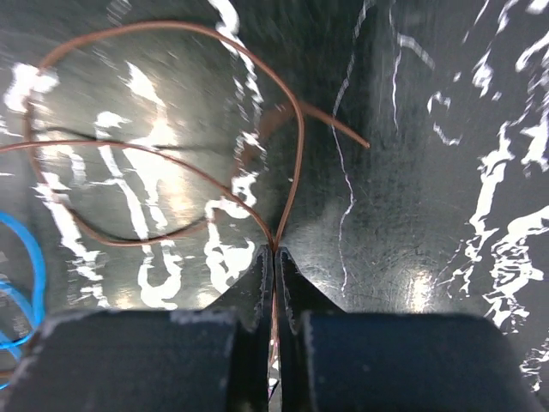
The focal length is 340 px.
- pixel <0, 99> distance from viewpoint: 128 millimeters
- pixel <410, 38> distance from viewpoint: 115 millimeters
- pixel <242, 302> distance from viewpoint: 85 millimeters
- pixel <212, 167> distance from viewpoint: 141 millimeters
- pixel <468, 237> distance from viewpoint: 154 millimeters
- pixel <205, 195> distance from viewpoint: 147 millimeters
